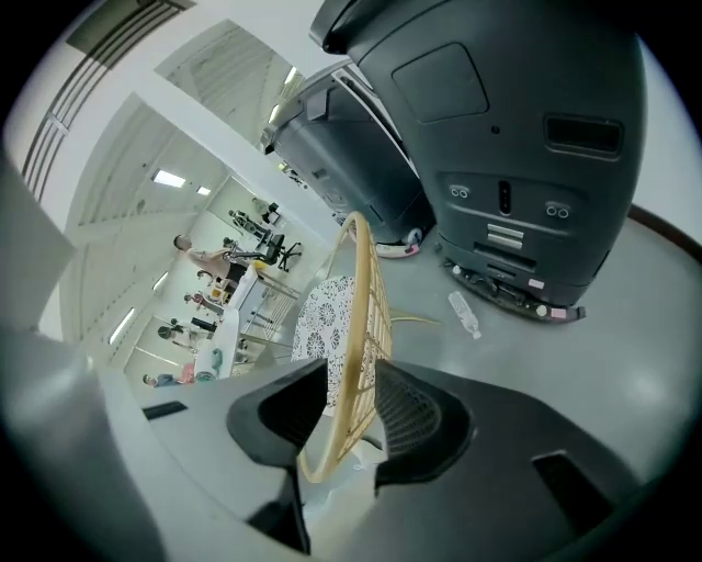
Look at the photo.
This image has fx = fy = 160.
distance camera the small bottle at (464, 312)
0.646 metres
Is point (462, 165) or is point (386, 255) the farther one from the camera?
Point (386, 255)
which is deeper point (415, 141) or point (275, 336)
Point (275, 336)
